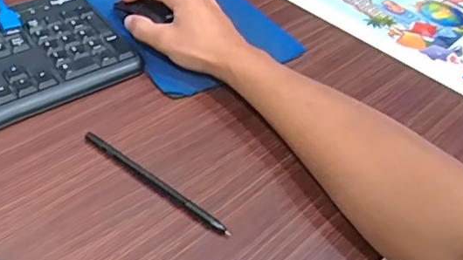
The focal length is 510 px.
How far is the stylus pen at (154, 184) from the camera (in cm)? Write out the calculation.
Opposite edges: (85, 133), (228, 234)
True span across the view ≈ 13.6 cm
Apparent span = sqrt((228 - 85)^2 + (234 - 133)^2) = 175 px
Distance from the camera = focal length * true span / apparent span = 510 * 13.6 / 175 = 39.6 cm
